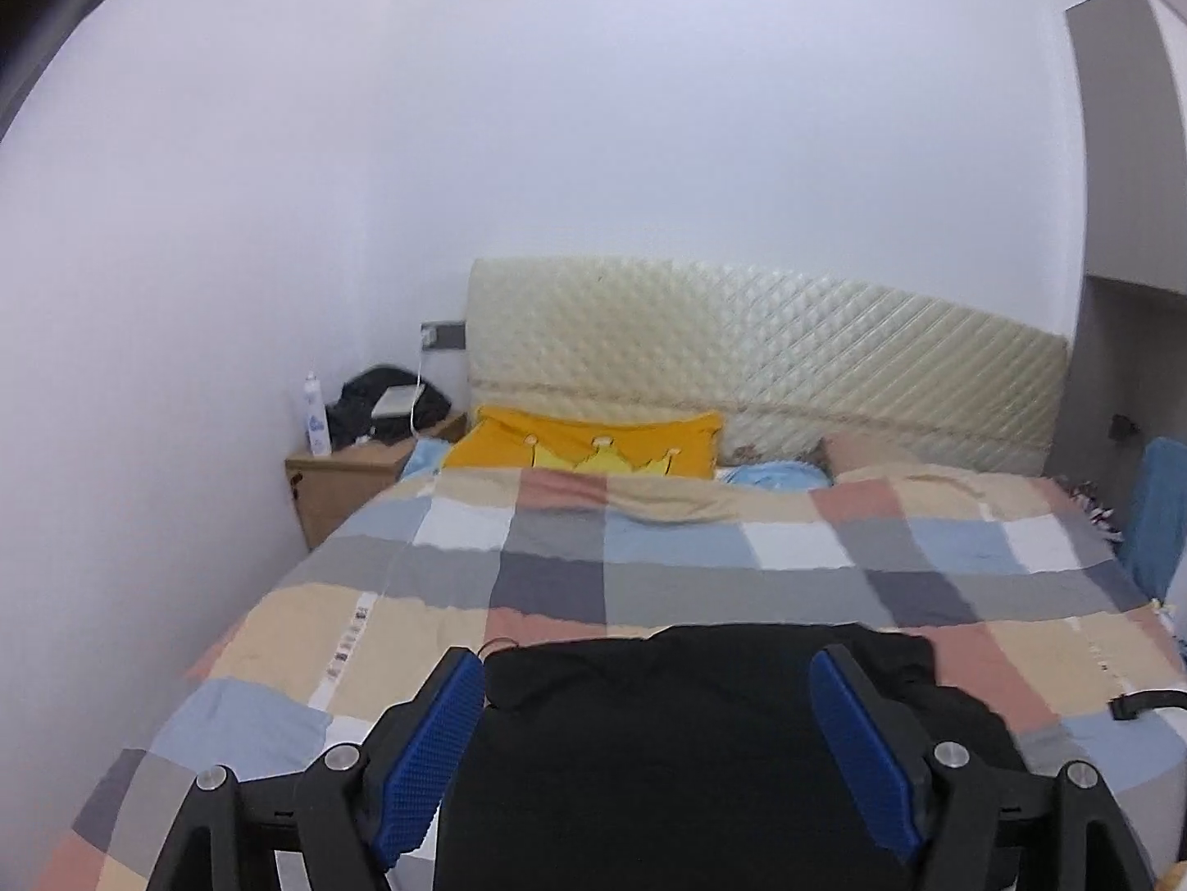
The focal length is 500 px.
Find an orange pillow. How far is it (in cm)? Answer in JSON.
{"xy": [507, 436], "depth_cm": 116.9}
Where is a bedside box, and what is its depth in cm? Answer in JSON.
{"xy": [334, 485], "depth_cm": 115.8}
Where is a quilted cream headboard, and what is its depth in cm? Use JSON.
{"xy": [789, 355], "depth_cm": 121.3}
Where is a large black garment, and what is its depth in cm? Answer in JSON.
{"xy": [648, 803], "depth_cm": 31.1}
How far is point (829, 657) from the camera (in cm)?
10.4
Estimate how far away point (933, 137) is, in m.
0.96
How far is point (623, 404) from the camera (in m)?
1.30
